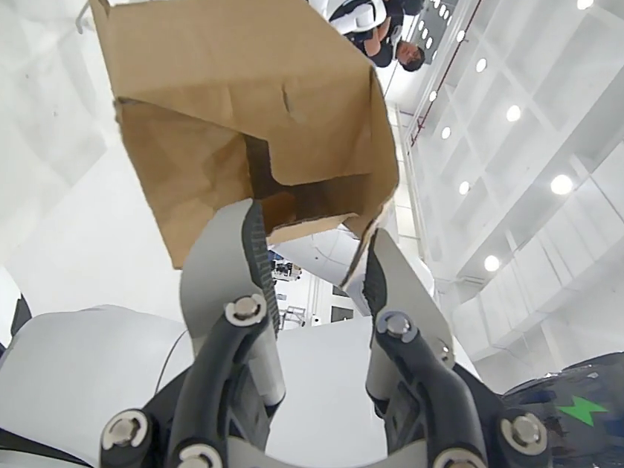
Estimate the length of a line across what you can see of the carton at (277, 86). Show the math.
Real size ≈ 8.2 cm
Opposite edges: (119, 129), (369, 62)
Apparent size = √((369 - 119)² + (129 - 62)²) = 259 px
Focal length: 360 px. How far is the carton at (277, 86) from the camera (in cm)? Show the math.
Depth = focal length × real size / apparent size = 360 × 8.2 / 259 = 11.4 cm
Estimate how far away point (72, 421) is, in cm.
37.1
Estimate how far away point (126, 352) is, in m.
0.421
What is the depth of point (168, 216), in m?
0.133
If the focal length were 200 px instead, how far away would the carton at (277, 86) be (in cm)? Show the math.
Depth = focal length × real size / apparent size = 200 × 8.2 / 259 = 6.3 cm
